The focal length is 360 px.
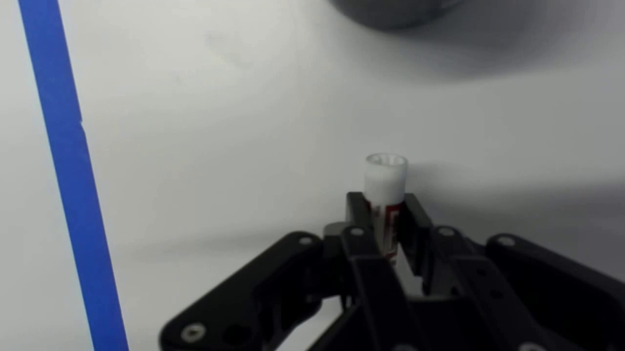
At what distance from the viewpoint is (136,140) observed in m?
0.210

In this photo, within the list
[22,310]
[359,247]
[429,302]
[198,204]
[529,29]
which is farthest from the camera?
[22,310]

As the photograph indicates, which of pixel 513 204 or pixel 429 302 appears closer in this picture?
pixel 429 302

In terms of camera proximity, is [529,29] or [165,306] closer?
[529,29]

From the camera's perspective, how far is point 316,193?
20.5 cm

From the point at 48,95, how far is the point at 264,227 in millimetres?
149

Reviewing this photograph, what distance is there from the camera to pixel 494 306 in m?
0.083

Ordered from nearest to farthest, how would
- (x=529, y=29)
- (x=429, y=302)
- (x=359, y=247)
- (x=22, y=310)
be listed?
(x=429, y=302) → (x=359, y=247) → (x=529, y=29) → (x=22, y=310)

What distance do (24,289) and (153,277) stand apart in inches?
3.56

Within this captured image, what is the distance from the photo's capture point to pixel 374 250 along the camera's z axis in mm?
115

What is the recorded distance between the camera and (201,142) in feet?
0.679

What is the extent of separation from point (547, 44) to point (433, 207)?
0.100m

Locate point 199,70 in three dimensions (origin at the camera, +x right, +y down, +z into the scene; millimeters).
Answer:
(-64, -60, 200)

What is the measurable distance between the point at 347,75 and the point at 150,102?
0.113m

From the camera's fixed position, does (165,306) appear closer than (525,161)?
No

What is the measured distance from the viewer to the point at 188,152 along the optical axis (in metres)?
0.209

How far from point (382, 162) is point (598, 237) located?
130mm

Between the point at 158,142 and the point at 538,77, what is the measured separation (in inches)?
8.24

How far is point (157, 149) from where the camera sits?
210mm

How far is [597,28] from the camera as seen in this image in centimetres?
17.7

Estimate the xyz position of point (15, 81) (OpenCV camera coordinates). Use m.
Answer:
(-0.176, -0.056, 0.211)

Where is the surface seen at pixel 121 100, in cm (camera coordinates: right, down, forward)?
(-11.1, -4.4, 20.7)

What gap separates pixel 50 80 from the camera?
0.687 ft
